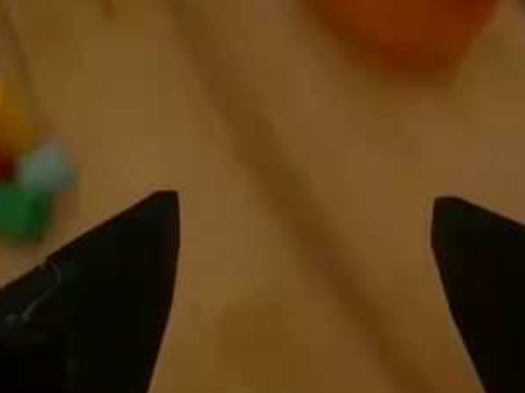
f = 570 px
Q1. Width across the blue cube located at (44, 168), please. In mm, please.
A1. 32

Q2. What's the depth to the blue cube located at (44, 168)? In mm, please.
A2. 371

